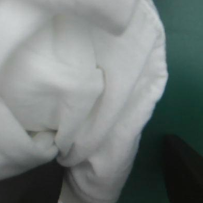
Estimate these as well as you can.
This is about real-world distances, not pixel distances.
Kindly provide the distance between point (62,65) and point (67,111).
0.016 m.
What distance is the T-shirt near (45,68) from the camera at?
0.077 m.
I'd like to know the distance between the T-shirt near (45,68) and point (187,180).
0.061 m.
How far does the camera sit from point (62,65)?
0.079 m.
